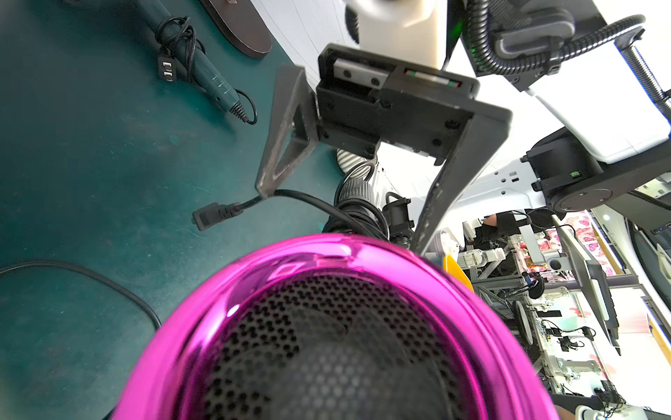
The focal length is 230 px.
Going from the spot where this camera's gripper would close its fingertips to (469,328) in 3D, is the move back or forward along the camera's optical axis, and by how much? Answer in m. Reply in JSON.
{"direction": "back", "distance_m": 0.017}

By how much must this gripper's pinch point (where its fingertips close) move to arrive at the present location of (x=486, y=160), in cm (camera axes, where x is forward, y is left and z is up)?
(3.4, -8.5, 7.2)

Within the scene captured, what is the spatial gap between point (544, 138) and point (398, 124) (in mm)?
317

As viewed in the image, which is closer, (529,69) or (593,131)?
(529,69)

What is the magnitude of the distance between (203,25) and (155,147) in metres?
0.251

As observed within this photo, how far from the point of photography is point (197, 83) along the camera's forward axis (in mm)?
353

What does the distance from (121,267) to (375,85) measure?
28.9 centimetres

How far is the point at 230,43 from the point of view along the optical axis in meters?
0.445

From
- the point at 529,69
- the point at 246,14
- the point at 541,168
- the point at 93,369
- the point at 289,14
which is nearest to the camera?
the point at 529,69

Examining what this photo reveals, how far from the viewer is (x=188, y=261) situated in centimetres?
28.4

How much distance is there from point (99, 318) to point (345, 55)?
30.2 cm

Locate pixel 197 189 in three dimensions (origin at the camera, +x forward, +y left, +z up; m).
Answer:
(0.317, 0.181, 0.016)

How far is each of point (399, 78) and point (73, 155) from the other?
317mm

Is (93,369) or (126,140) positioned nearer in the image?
(93,369)

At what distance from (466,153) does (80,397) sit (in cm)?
34.3

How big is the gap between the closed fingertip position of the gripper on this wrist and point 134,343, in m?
0.248

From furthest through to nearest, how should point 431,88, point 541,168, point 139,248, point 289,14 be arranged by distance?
point 289,14 > point 541,168 > point 139,248 > point 431,88

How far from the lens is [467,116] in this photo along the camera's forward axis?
13.8 cm

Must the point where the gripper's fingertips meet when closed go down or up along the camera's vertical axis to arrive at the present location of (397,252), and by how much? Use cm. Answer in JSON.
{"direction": "up", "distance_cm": 3.3}

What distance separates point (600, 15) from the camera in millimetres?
154

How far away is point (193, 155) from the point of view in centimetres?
32.7

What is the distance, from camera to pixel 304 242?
0.090 m

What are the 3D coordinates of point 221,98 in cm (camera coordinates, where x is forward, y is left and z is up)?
(35.5, 16.7, 14.7)

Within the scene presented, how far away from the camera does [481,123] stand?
0.427 ft

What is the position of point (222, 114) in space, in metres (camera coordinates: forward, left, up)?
(0.381, 0.177, 0.133)

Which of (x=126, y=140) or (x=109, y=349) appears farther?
(x=126, y=140)

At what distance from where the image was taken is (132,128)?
28.2cm
